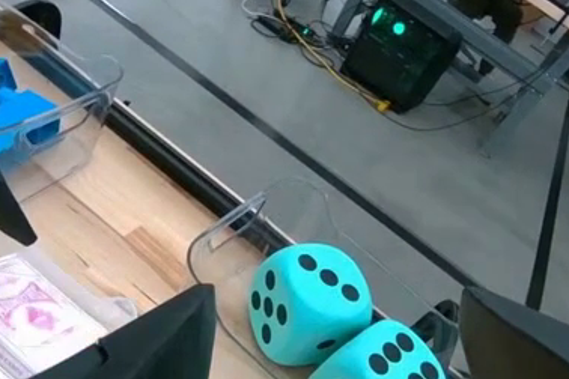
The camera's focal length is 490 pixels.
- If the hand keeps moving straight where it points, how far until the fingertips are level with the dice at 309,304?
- Around 23.9 cm
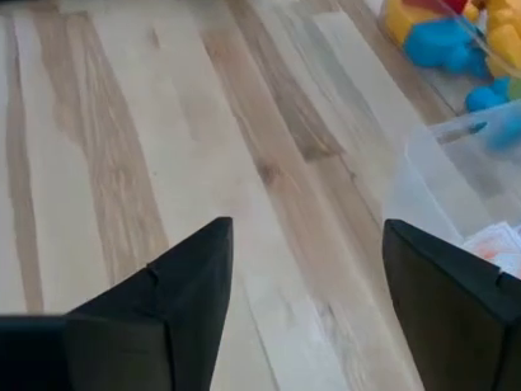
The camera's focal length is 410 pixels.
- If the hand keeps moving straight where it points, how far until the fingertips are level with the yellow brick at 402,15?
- Around 38.1 cm
